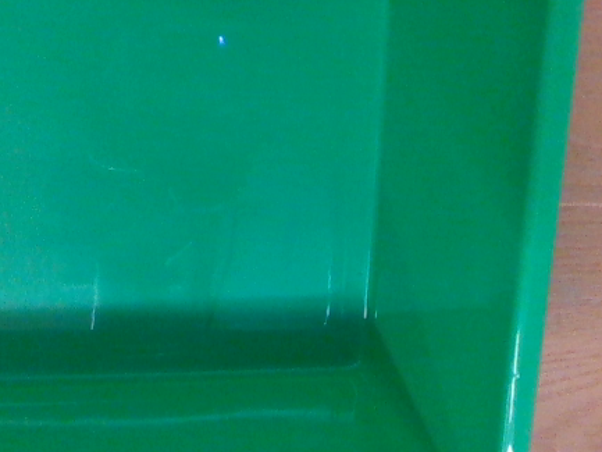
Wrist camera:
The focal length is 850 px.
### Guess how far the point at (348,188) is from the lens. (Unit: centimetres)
39.2 centimeters

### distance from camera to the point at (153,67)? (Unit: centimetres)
36.7 centimeters

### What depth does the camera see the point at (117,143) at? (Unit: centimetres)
37.2 centimeters

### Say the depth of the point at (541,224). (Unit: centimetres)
27.6 centimeters

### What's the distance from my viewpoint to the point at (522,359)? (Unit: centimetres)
28.5 centimeters

